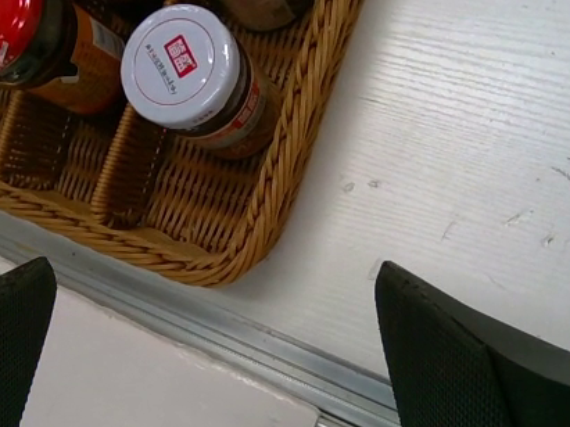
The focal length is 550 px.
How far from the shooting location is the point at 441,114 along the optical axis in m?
0.330

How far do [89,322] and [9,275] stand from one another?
10.47 inches

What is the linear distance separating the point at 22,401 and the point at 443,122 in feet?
0.903

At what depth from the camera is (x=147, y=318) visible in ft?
1.204

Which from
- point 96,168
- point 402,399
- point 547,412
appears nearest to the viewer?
point 547,412

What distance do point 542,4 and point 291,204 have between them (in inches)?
7.24

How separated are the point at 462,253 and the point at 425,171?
0.052 metres

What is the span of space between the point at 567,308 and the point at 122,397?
0.910ft

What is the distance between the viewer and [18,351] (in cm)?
12.1

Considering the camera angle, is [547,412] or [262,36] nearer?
[547,412]

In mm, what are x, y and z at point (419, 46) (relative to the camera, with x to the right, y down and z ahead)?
(81, -101, 337)

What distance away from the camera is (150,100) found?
26.4 centimetres

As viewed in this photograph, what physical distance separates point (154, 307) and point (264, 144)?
5.27 inches

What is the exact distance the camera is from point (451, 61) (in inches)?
13.05

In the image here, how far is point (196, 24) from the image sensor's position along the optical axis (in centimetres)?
26.2

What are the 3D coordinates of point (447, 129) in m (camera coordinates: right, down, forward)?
(0.095, -0.049, 0.328)

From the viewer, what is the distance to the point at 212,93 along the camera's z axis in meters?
0.256

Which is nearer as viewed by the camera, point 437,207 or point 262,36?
point 437,207

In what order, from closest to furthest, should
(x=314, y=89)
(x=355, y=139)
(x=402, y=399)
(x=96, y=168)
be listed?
(x=402, y=399) < (x=314, y=89) < (x=355, y=139) < (x=96, y=168)

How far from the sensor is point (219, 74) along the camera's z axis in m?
0.256

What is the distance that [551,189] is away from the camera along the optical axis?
31.1 cm

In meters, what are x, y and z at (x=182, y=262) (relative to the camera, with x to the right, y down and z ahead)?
(-0.057, 0.027, 0.298)

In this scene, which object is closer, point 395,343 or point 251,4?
point 395,343
